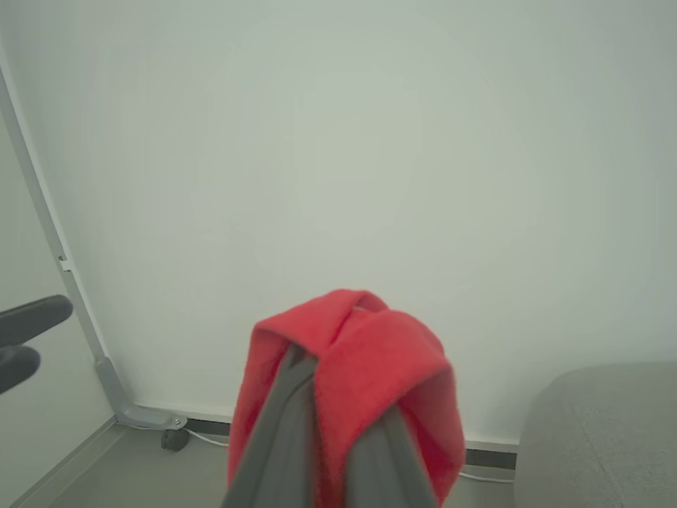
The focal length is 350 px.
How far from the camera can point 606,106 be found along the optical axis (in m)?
0.48

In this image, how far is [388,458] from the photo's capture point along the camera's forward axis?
55 millimetres

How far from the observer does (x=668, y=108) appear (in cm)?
46.3

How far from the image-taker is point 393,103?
0.55 m

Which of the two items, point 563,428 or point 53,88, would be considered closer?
point 563,428

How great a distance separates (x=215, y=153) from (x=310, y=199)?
0.19m

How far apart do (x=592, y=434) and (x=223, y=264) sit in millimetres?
641

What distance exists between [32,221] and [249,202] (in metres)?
0.50

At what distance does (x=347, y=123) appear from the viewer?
1.870 feet

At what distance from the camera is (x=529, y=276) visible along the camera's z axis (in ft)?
1.88

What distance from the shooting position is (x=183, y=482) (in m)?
0.72

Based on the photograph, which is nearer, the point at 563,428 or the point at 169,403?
the point at 563,428

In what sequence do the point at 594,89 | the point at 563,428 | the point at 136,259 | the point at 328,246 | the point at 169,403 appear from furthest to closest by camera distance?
1. the point at 169,403
2. the point at 136,259
3. the point at 328,246
4. the point at 594,89
5. the point at 563,428

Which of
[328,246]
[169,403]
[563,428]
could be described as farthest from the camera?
[169,403]

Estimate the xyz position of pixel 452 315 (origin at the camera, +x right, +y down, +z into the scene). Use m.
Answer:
(0.202, 0.110, 0.625)

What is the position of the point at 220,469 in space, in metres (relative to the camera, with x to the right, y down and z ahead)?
(-0.275, 0.498, 0.753)

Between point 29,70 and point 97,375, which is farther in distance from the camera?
point 97,375

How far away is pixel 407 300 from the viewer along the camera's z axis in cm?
63.6

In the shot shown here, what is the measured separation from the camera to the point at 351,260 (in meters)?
0.64

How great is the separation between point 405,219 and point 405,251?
0.06 meters

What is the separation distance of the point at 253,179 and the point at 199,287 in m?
0.28

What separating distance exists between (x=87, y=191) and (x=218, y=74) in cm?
39.8

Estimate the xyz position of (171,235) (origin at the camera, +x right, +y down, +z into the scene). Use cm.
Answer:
(-35.1, -3.9, 71.6)
